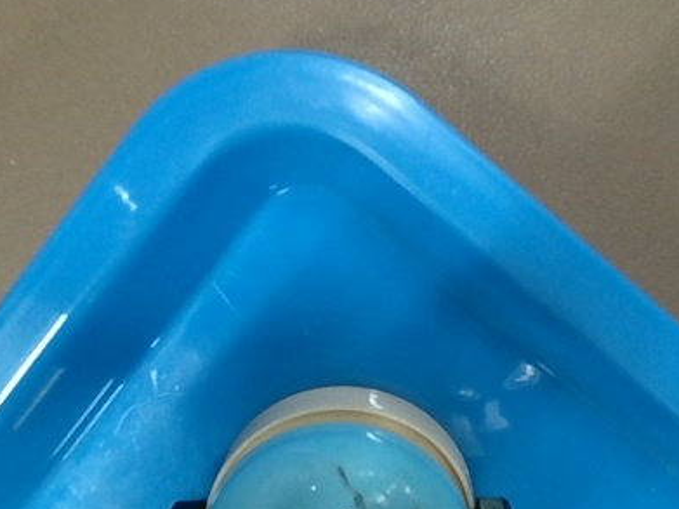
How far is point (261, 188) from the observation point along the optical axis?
0.476 feet

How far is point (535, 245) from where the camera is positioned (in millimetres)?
119

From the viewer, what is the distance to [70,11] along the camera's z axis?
0.153 metres

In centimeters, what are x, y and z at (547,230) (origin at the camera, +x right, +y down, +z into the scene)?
(3.7, -0.4, 11.9)

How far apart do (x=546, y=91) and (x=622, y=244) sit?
0.127 feet

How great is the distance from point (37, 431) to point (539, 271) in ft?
0.360

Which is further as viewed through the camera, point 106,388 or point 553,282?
point 106,388

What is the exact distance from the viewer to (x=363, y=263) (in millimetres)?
151

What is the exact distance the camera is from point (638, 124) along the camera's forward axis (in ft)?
0.483

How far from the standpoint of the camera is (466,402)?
0.153 metres

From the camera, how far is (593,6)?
145 millimetres

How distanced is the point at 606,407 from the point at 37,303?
4.78 inches

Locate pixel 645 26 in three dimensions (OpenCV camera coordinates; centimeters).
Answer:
(6.7, -5.0, 14.5)

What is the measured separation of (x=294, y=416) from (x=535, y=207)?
0.218 ft

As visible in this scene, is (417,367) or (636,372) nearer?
(636,372)

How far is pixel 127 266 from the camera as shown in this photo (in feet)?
0.423

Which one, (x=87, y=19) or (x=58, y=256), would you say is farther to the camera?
(x=87, y=19)

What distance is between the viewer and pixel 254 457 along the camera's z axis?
0.135 metres

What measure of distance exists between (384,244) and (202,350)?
4.9 centimetres

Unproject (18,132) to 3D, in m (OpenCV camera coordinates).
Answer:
(-0.072, -0.027, 0.157)

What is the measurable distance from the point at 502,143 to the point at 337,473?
0.261 ft
